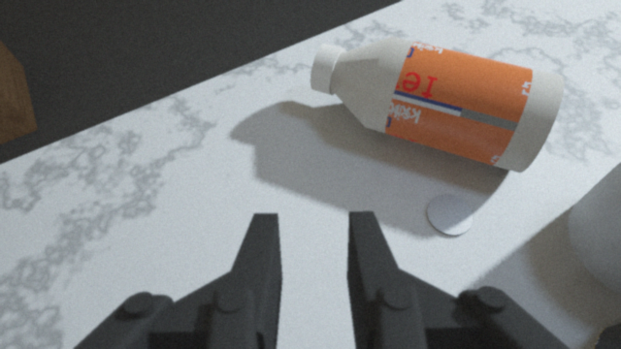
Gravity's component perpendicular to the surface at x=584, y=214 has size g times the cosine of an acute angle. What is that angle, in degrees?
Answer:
88
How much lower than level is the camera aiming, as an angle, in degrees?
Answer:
57
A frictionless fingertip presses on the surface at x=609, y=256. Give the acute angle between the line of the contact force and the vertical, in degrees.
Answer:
88
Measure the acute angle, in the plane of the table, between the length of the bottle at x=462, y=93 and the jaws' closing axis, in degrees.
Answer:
24
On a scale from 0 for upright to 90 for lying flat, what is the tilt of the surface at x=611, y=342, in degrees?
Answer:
0
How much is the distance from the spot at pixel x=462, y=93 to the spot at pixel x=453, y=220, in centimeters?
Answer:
7
